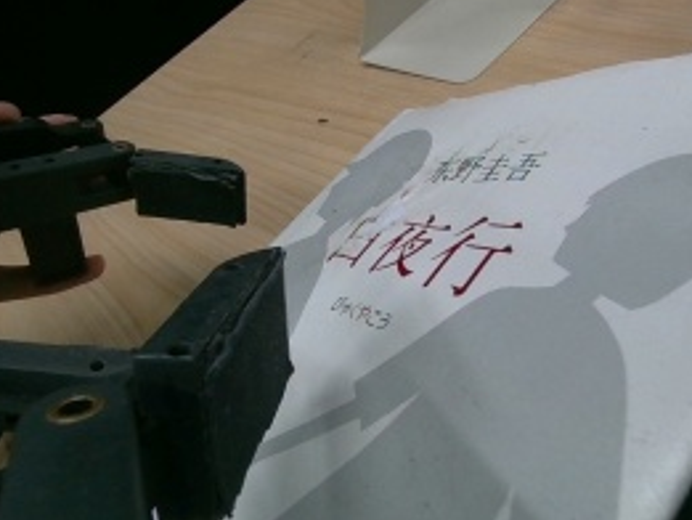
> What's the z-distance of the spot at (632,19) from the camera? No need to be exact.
Estimated at 236 mm.
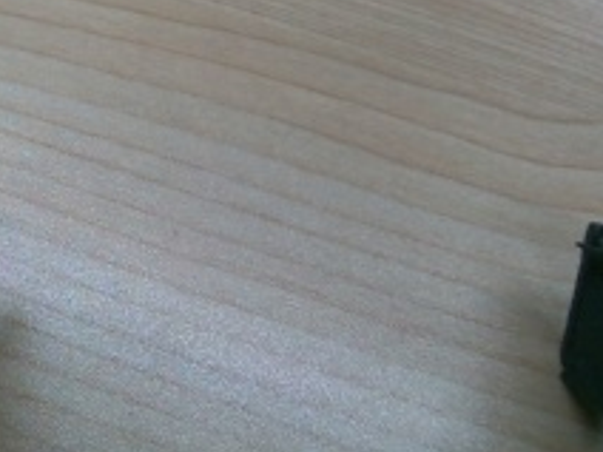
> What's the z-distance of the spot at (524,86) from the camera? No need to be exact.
Estimated at 126 mm.
